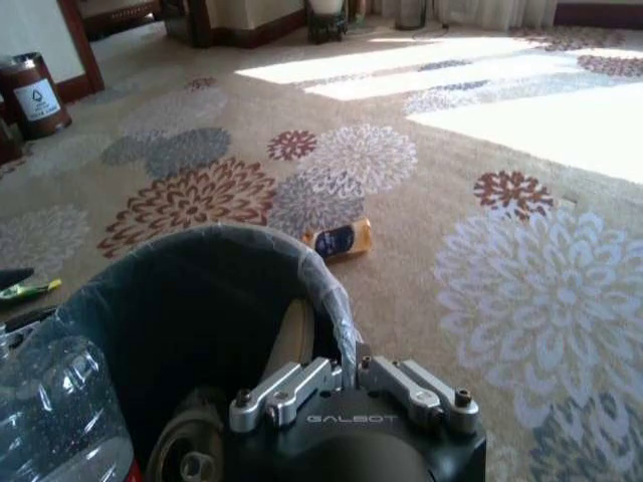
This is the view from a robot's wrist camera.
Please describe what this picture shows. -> A black robotic gripper with silver linkages is positioned over a lined, open bin in a sunlit room with a floral-patterned carpet, on which an orange and dark-coloured packaged item is lying.
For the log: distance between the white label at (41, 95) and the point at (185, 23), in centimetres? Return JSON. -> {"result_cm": 130.6}
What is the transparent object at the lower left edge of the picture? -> A clear plastic bottle
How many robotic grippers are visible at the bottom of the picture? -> There is one robotic gripper visible.
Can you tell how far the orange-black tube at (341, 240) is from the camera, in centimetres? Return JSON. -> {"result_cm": 84.6}
